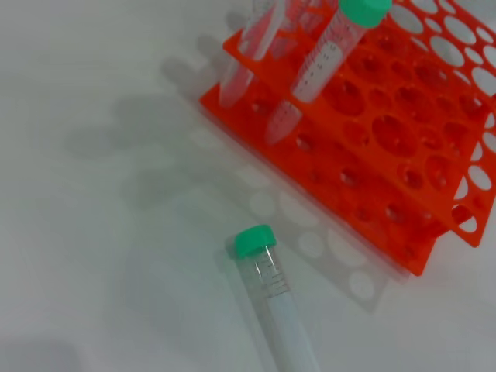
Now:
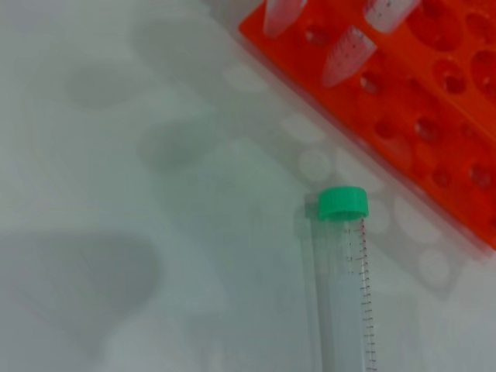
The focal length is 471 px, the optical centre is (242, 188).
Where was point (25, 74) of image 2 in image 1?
[31, 135]
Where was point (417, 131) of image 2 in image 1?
[343, 179]
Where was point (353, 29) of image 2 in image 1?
[284, 100]
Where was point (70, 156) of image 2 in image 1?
[66, 197]
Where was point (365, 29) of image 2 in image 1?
[292, 101]
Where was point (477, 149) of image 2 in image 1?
[391, 193]
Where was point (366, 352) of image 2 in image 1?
[306, 351]
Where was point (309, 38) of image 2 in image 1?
[255, 109]
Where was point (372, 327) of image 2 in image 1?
[311, 332]
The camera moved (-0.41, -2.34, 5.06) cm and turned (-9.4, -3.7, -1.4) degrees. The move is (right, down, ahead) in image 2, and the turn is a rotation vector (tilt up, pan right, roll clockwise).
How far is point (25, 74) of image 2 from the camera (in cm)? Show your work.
Same point in image 1: (31, 135)
Lens distortion: small
Corrected for the turn = (31, 135) rotated by (9.4, 3.7, 1.4) degrees = (63, 52)
Disparity in x = 63 - 25 = 38 px
Pixels from centre = 63 - 242 = -179 px
Depth = (focal length * move right - pixels from centre * move ahead) / disparity = (471 * (-0.41) - (-179) * 5.06) / 38 = (-193.11 - (-905.74)) / 38 = 712.63 / 38 = 18.8 cm
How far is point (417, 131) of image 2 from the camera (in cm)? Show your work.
Same point in image 1: (343, 179)
Lens distortion: small
Corrected for the turn = (343, 179) rotated by (9.4, 3.7, 1.4) degrees = (378, 103)
Disparity in x = 378 - 417 = -39 px
Pixels from centre = 378 - 242 = 136 px
Depth = (focal length * move right - pixels from centre * move ahead) / disparity = (471 * (-0.41) - 136 * 5.06) / (-39) = (-193.11 - 688.16) / (-39) = -881.27 / (-39) = 22.6 cm
